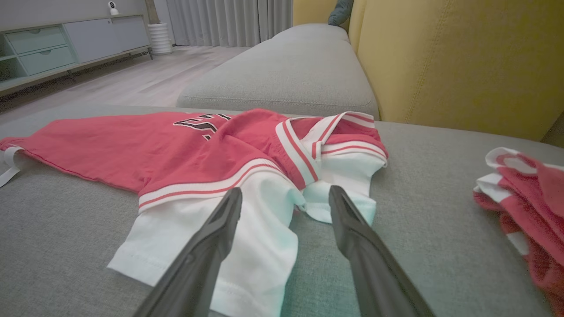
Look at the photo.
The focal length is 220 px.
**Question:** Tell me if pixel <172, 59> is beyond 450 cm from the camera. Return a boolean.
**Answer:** False

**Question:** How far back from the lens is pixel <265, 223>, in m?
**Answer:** 0.15 m.

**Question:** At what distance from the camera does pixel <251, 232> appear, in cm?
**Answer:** 15 cm.

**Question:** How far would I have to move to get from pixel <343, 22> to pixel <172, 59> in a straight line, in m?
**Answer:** 2.05 m.

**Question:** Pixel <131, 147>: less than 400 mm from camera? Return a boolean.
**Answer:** True

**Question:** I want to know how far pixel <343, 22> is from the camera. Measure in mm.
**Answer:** 1986 mm.

